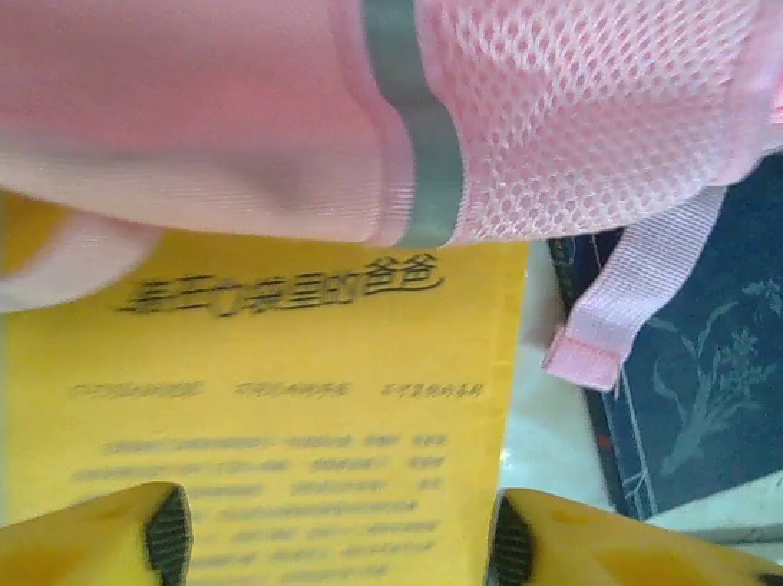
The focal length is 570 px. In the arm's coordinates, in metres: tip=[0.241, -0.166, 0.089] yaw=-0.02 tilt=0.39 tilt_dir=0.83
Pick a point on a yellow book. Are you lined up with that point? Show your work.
Yellow book: at (303, 390)
Going straight down, the gripper lands at: (277, 395)
Offset right in the picture ~ 0.007 m
Offset up in the picture ~ 0.001 m
Picture right, in the arm's axes = (cos(yaw), sin(yaw)) = (cos(-0.02), sin(-0.02)) = (1.000, -0.020)
Picture up, in the arm's axes = (-sin(yaw), cos(yaw)) = (0.020, 1.000)
Move = offset right * picture right + offset up * picture up = 0.007 * (1.000, -0.020) + 0.001 * (0.020, 1.000) = (0.007, 0.001) m
New position = tip + move = (0.241, -0.166) + (0.007, 0.001) = (0.248, -0.165) m
Distance to move = sqrt(0.007**2 + 0.001**2) = 0.007 m
Lined up (within 0.02 m)? 0.007 < 0.02, so yes
